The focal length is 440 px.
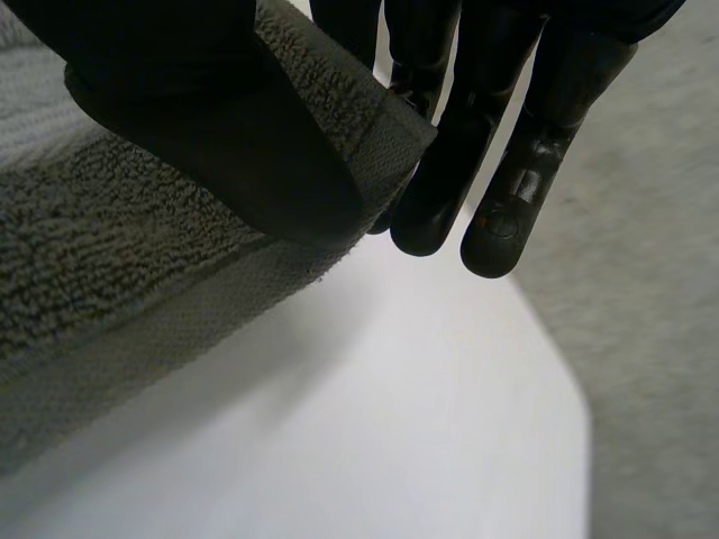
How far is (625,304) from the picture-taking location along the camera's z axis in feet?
1.721

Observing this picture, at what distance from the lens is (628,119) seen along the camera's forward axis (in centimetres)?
47.2

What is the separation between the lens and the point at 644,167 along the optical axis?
0.478 meters

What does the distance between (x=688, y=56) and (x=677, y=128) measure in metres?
0.068

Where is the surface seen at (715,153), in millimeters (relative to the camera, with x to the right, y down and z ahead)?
(366, -115, 447)

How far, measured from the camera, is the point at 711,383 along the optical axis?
0.505m

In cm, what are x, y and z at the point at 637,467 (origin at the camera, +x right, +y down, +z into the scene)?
(36.7, 26.3, 57.0)

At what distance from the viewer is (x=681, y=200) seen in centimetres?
47.0

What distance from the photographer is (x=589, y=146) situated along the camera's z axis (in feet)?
1.628

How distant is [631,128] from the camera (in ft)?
1.552

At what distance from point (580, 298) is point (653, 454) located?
224 millimetres

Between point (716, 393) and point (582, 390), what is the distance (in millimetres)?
139

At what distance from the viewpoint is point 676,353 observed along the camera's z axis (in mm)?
513

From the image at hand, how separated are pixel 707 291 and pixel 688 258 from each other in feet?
0.137

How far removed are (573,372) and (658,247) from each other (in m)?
0.188

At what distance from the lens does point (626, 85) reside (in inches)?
18.31

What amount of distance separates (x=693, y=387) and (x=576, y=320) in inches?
5.74

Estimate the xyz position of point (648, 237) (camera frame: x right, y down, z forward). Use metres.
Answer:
(0.330, -0.032, 0.494)
